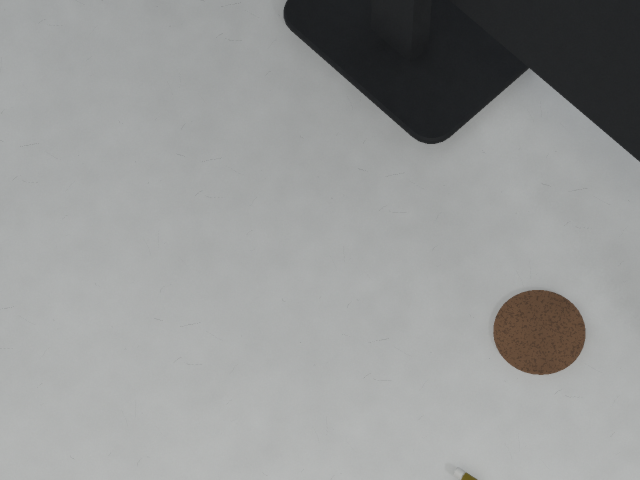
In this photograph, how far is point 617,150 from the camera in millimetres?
2705

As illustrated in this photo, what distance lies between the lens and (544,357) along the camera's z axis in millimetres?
2600

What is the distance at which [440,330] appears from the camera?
2617 millimetres

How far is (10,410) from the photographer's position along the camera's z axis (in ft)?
8.46

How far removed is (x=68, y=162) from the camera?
2.70 metres

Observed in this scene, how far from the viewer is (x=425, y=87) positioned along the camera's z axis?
2726mm

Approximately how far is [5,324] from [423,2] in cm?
49.8

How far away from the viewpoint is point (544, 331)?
8.570 ft

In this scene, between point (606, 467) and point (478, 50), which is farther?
point (478, 50)

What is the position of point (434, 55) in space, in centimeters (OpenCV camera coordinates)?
(11.2, -18.1, 274.3)

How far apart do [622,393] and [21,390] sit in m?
0.56

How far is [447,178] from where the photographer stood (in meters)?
2.69

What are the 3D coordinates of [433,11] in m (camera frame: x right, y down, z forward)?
(0.112, -0.226, 2.766)

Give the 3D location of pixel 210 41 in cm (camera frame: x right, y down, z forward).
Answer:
(-10.8, -19.6, 276.1)

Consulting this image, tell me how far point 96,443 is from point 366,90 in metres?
0.45

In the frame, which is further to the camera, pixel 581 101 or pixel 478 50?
pixel 478 50

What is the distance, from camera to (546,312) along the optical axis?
2621mm

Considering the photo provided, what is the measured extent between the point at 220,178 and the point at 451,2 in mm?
297

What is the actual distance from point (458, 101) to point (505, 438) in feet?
1.16

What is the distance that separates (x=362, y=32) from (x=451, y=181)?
0.598 ft
